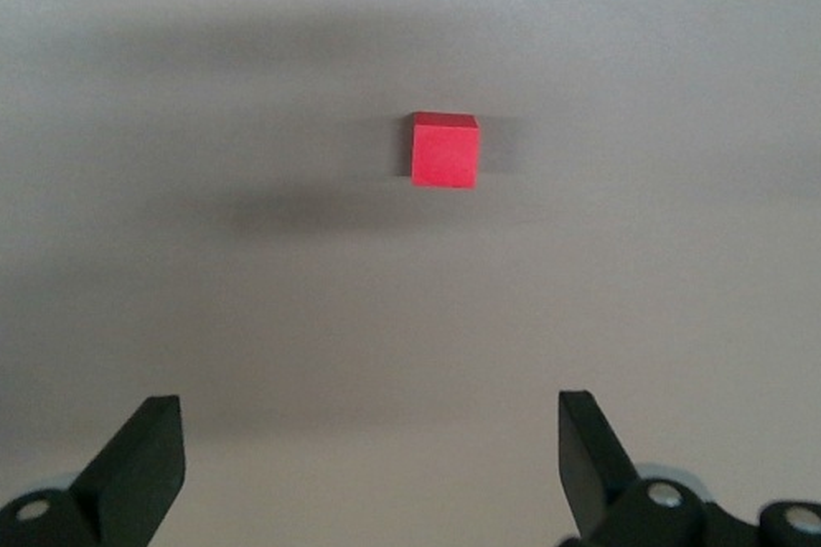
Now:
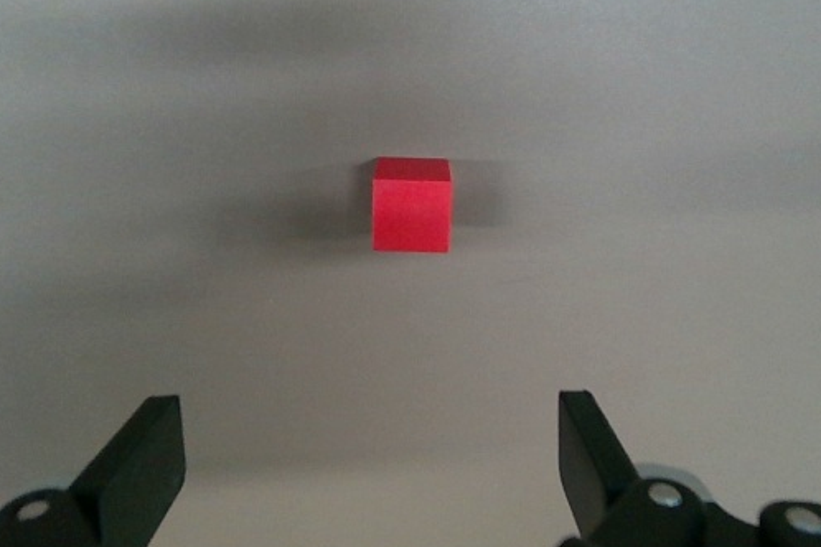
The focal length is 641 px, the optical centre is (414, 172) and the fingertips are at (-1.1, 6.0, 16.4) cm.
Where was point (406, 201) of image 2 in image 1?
[441, 144]
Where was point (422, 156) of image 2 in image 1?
[452, 112]
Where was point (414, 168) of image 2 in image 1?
[446, 120]
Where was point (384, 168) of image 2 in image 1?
[422, 119]
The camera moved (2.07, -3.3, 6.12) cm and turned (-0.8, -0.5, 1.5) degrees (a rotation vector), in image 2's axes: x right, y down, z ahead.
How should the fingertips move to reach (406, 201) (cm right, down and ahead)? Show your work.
Match in image 1: (441, 144)
Lens distortion: small
Corrected for the turn = (441, 144) rotated by (0.8, 0.5, -1.5) degrees = (446, 134)
Shift in y = 134 - 201 = -67 px
Pixels from centre = 134 - 172 = -38 px
Depth = (focal length * move down - pixels from centre * move ahead) / shift = (641 * (-3.3) - (-38) * 6.12) / (-67) = (-2115.3 - (-232.56)) / (-67) = -1882.74 / (-67) = 28.1 cm
Right of the camera = (x - centre x) * depth / focal length = (406 - 414) * 28.1 / 641 = -0.4 cm
Down from the camera = (y - centre y) * depth / focal length = (201 - 172) * 28.1 / 641 = 1.3 cm
Offset = (right, down, depth) - fingertips = (-0.4, 1.3, 28.1) - (-1.1, 6.0, 16.4) = (0.7, -4.7, 11.7) cm
Between the fingers? no
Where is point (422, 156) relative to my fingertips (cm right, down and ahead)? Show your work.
Match in image 1: (452, 112)
Lens distortion: small
Corrected for the turn = (452, 112) rotated by (0.8, 0.5, -1.5) degrees = (456, 102)
Shift in y = 102 - 156 = -54 px
Pixels from centre = 102 - 172 = -70 px
Depth = (focal length * move down - pixels from centre * move ahead) / shift = (641 * (-3.3) - (-70) * 6.12) / (-54) = (-2115.3 - (-428.4)) / (-54) = -1686.9 / (-54) = 31.2 cm
Right of the camera = (x - centre x) * depth / focal length = (422 - 414) * 31.2 / 641 = 0.4 cm
Down from the camera = (y - centre y) * depth / focal length = (156 - 172) * 31.2 / 641 = -0.8 cm
Offset = (right, down, depth) - fingertips = (0.4, -0.8, 31.2) - (-1.1, 6.0, 16.4) = (1.5, -6.8, 14.8) cm
Between the fingers? no
